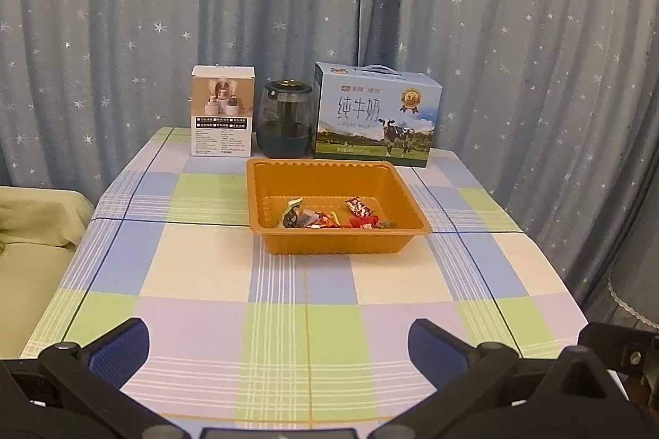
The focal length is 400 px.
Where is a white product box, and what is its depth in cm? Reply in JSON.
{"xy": [222, 118], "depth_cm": 82.1}
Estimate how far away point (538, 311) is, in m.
0.506
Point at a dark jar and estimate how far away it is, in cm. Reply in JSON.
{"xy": [285, 119], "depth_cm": 83.1}
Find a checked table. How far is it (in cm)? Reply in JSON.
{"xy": [205, 261], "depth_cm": 57.0}
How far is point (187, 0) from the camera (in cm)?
86.2
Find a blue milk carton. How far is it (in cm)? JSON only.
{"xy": [376, 122], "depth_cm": 83.8}
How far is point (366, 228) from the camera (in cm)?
62.1
